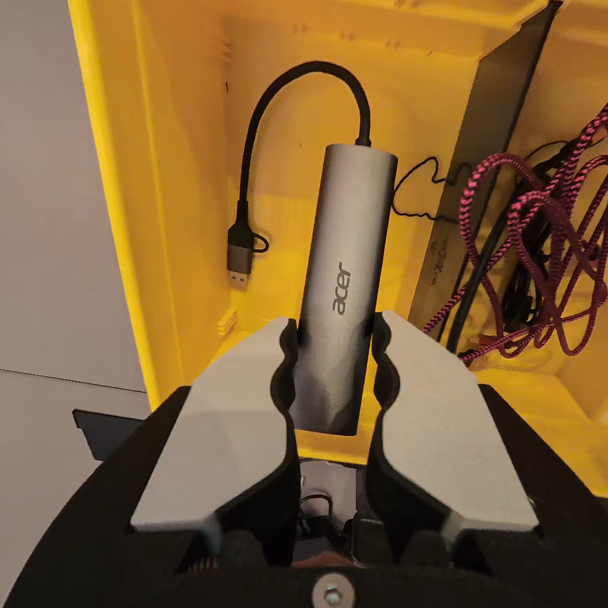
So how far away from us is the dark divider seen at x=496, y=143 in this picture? The range from the camera to the dark divider seen at x=496, y=143 is 148 millimeters.
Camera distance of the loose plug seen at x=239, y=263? The distance from the camera to the loose plug seen at x=239, y=263 is 253 millimeters.
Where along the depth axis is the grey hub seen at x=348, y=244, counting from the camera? In camera coordinates, the grey hub seen at x=348, y=244 has a depth of 138 millimeters.
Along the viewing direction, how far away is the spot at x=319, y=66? The distance between the lens and the spot at x=319, y=66 is 191 millimeters.
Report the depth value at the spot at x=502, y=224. Looking through the camera, the spot at x=502, y=224 is about 145 millimeters away.
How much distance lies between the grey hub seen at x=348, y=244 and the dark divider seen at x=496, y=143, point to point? The direct distance between the grey hub seen at x=348, y=244 and the dark divider seen at x=496, y=143 works out to 75 millimeters.
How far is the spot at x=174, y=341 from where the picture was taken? In this image, the depth of the spot at x=174, y=341 is roughly 198 millimeters.
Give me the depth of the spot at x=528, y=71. The range from the camera to the spot at x=528, y=71 is 131 millimeters.
